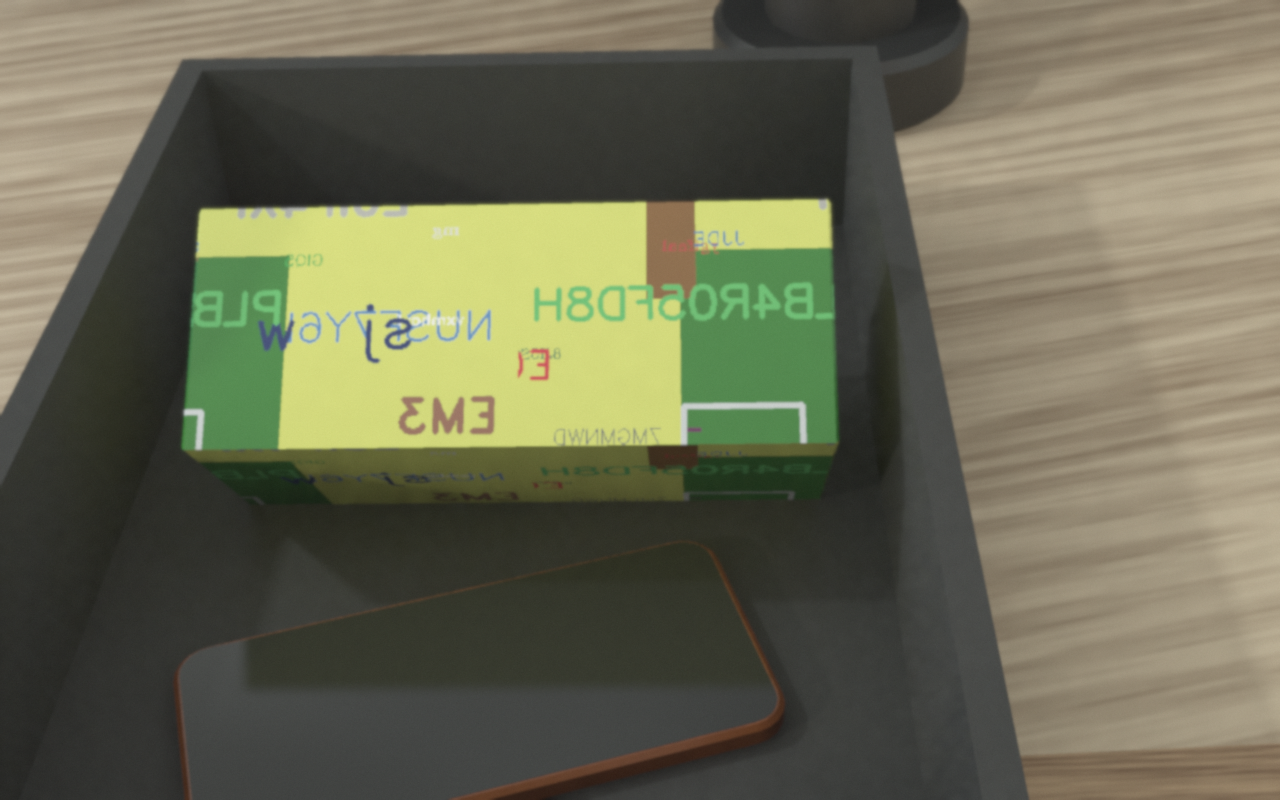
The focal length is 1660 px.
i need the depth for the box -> Close to 18.5 in.
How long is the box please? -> Around 7.2 in long.
